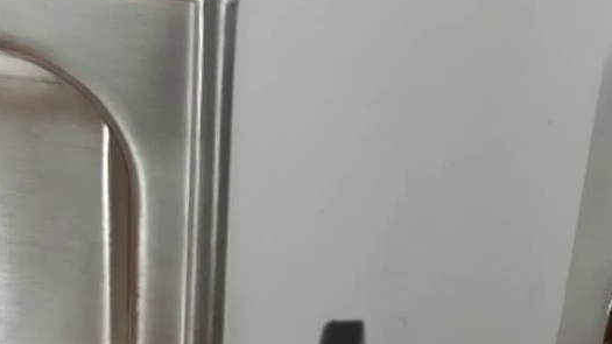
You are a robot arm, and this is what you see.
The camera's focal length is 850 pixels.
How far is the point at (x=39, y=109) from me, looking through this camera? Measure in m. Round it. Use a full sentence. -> The point at (x=39, y=109) is at a depth of 0.33 m.
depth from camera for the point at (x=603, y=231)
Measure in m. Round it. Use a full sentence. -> The distance from the camera to the point at (x=603, y=231) comes out to 0.30 m.
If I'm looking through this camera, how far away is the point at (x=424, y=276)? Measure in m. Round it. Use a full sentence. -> In camera coordinates, the point at (x=424, y=276) has a depth of 0.31 m.
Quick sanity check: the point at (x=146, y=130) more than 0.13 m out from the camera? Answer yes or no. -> yes
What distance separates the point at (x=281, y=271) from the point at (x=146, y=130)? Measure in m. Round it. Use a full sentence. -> A straight line from the point at (x=281, y=271) to the point at (x=146, y=130) would be 0.07 m long.
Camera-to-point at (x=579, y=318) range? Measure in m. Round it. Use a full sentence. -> The estimated depth of the point at (x=579, y=318) from the camera is 0.31 m.
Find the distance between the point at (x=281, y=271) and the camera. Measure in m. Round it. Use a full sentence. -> The distance between the lens and the point at (x=281, y=271) is 0.32 m.
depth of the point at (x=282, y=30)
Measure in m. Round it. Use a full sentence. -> Looking through the camera, the point at (x=282, y=30) is about 0.30 m away.
